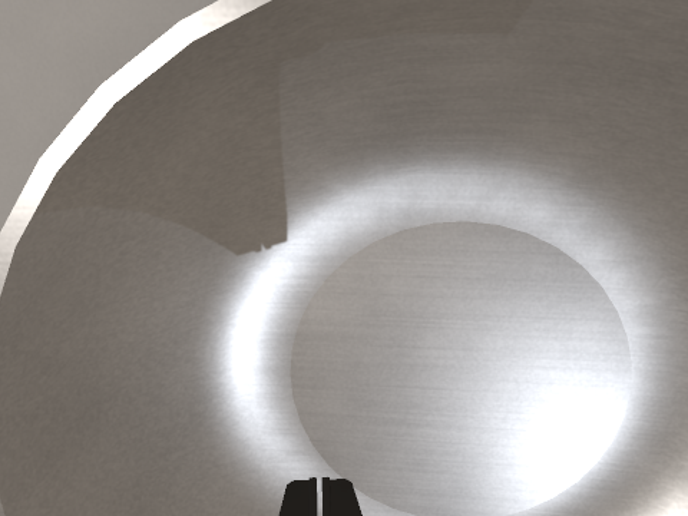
### Guess how far the surface at x=72, y=99 is from the lens. I need it in centimetres. Tell me briefly.
The surface at x=72, y=99 has a depth from the camera of 14.0 centimeters.

### At what distance from the camera does the bowl located at x=402, y=268 appear (centimetres)? Tell me briefly.
The z-distance from the camera to the bowl located at x=402, y=268 is 14.1 centimeters.

### In this picture, how far from the camera is the surface at x=310, y=427 (centimetres)? Tell me briefly.
The surface at x=310, y=427 appears at a camera distance of 15.5 centimeters.

### camera to the surface at x=436, y=171 distance pls
I need it in centimetres. Tell me briefly.
The surface at x=436, y=171 has a depth from the camera of 13.3 centimeters.

